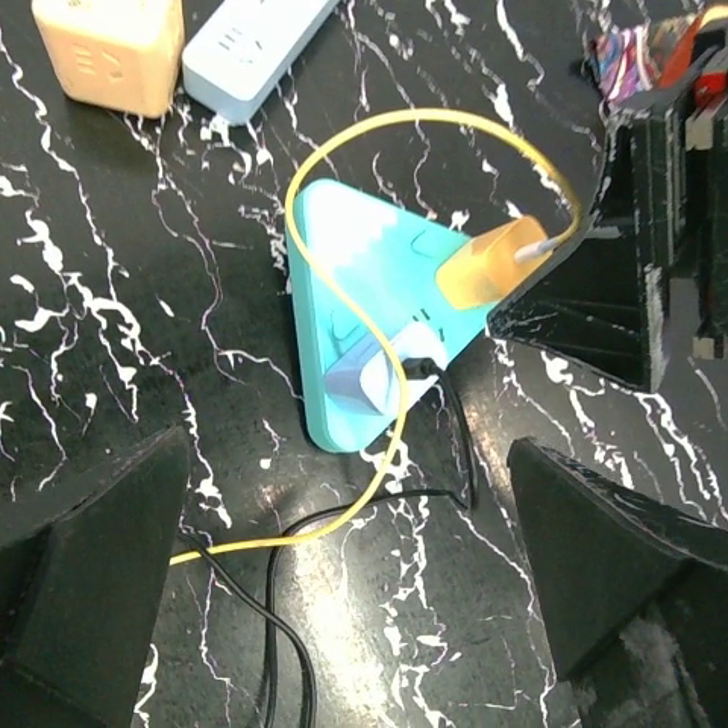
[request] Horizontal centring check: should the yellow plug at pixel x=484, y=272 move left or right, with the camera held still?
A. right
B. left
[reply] B.
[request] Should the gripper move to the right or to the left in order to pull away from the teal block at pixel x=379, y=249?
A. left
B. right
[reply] A.
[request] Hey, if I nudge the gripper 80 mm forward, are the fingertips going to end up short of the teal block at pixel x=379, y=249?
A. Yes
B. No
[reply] A.
